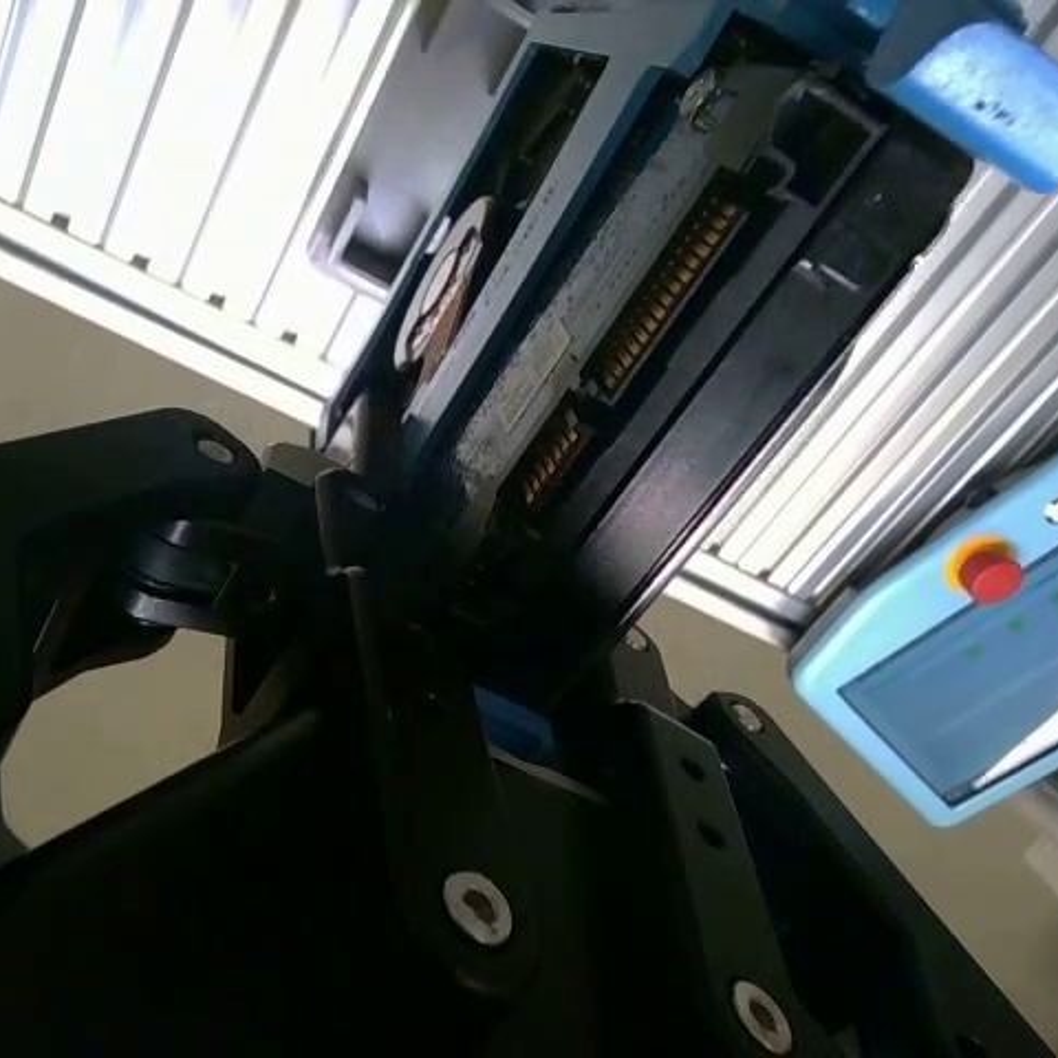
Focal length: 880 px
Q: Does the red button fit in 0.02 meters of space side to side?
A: No.
